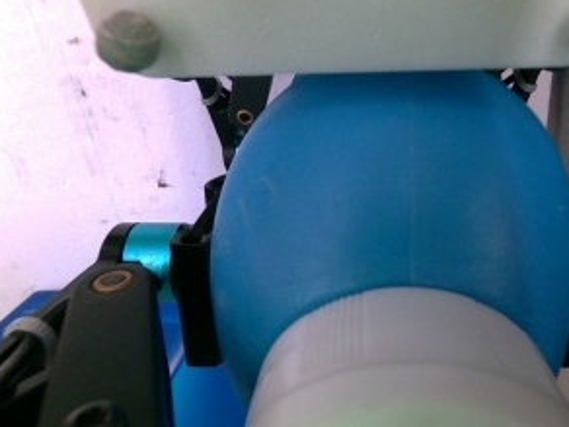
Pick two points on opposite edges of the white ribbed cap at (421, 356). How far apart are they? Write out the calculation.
Physical size ≈ 3.8 cm
Endpoints: (267, 356), (542, 356)
Size in the image = 542 - 267 = 275 px
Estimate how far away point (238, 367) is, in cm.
7.4
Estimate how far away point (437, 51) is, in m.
0.056
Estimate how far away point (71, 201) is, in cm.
30.3
